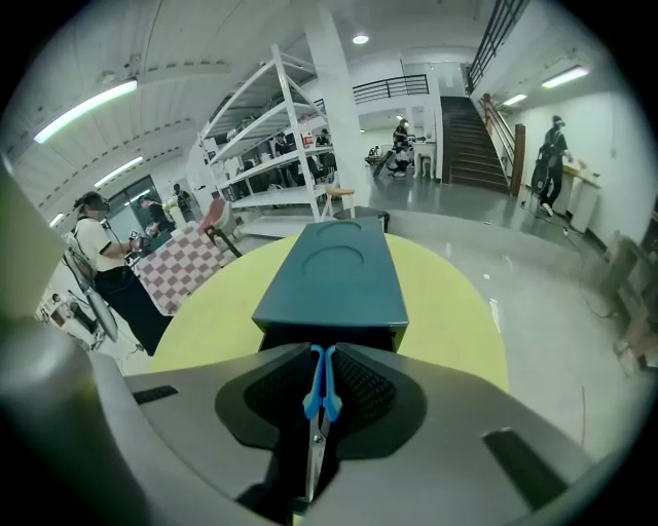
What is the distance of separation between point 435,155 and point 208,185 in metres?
5.742

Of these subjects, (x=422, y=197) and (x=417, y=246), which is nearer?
(x=417, y=246)

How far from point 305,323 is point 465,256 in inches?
64.49

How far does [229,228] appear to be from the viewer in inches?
49.79

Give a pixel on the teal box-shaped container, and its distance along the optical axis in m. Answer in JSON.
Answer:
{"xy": [331, 270], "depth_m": 0.176}

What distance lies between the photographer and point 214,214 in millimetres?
1932

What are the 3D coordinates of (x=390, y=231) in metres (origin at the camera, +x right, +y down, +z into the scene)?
(0.699, -0.363, 1.600)

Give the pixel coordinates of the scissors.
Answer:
(317, 391)

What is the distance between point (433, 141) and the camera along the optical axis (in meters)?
2.112

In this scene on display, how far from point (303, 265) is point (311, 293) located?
49 mm

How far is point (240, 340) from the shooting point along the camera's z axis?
0.208 m

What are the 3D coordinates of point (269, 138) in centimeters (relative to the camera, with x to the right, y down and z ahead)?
(-75.0, -169.0, 165.3)

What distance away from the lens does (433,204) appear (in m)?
1.420

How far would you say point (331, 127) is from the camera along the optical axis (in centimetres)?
114.9

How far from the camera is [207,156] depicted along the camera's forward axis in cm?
166.6

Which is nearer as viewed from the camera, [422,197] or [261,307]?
[261,307]

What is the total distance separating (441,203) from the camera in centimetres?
142.5

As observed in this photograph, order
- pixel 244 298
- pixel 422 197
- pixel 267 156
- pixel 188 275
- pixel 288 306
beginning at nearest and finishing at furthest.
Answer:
pixel 288 306
pixel 244 298
pixel 188 275
pixel 422 197
pixel 267 156

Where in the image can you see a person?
(98,258)

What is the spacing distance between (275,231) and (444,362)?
2.103m
